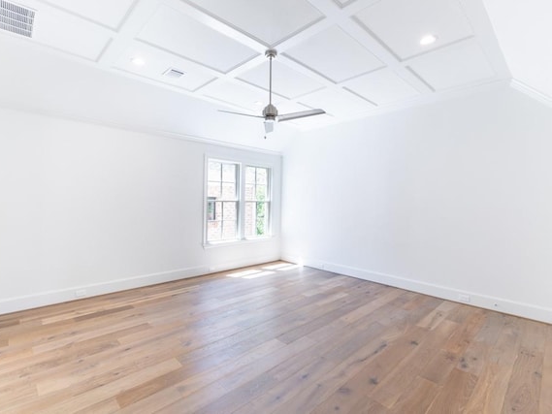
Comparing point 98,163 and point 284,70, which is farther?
point 98,163

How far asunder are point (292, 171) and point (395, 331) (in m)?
4.03

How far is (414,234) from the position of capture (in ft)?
14.8

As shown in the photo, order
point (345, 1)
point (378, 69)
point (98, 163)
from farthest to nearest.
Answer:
point (98, 163) → point (378, 69) → point (345, 1)

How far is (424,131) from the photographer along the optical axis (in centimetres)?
438

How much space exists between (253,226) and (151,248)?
91.6 inches

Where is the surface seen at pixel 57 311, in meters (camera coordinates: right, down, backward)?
(-2.78, 1.33, -3.39)

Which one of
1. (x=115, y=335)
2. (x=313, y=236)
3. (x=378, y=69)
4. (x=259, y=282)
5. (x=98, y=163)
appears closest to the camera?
(x=115, y=335)

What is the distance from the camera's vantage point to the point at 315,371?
2360mm

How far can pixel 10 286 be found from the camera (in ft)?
10.9

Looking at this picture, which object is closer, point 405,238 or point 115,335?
point 115,335

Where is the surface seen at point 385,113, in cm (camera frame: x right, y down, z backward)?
(186, -159, -479)

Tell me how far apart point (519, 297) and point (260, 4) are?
4480 millimetres

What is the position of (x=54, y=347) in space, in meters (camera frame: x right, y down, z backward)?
(-2.15, 1.37, -2.59)

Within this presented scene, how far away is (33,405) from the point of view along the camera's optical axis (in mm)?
1843

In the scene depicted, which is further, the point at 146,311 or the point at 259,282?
the point at 259,282

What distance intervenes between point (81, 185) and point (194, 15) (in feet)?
9.44

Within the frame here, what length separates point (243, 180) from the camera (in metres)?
5.85

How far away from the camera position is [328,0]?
7.15ft

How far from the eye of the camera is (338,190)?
5486 mm

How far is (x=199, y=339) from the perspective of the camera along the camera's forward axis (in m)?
2.83

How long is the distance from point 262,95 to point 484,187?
3.35 metres

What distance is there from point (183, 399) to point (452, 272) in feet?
12.9
